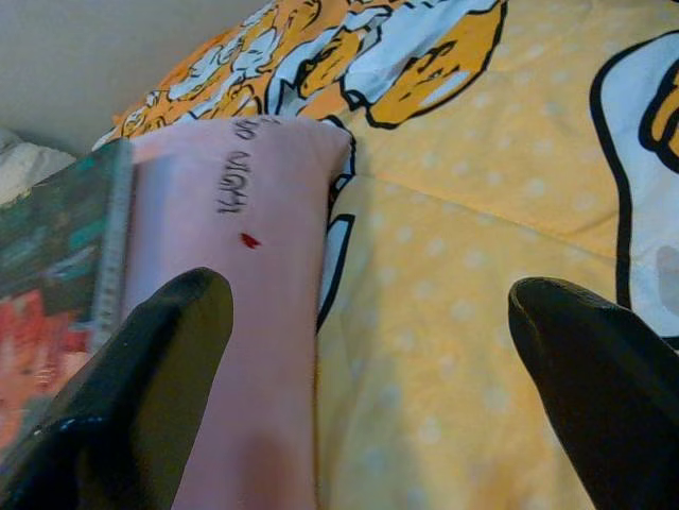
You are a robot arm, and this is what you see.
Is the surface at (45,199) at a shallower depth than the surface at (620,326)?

No

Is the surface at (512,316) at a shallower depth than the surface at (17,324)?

Yes

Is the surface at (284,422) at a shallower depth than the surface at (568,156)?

Yes

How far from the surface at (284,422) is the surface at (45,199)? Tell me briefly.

Just about 18.2 centimetres.

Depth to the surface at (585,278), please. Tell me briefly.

18.3 centimetres from the camera.

